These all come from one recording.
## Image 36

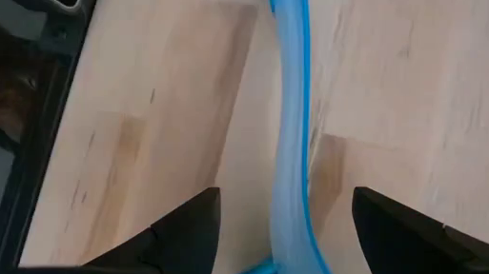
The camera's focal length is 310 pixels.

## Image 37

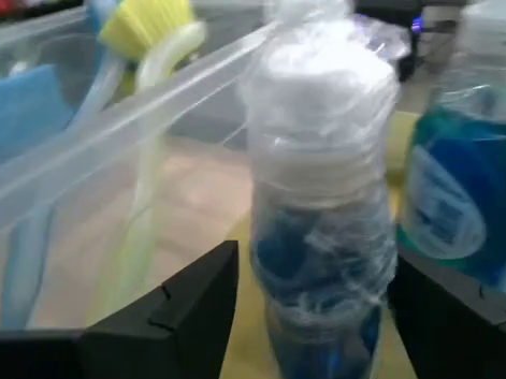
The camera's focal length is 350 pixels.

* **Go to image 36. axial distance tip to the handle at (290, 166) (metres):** 0.023
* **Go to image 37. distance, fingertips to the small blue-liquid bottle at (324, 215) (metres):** 0.034
